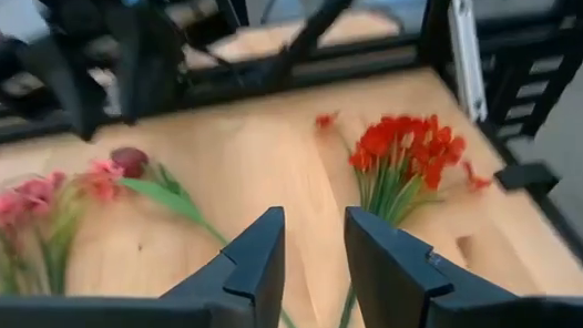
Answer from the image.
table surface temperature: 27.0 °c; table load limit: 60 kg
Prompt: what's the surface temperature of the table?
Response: 27.0 °c

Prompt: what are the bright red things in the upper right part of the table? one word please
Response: flowers

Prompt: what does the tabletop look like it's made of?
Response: it looks like it's made of light-colored wood.

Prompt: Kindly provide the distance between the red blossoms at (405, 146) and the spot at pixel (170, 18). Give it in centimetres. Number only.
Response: 25.1

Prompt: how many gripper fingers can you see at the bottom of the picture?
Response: there are two gripper fingers at the bottom.

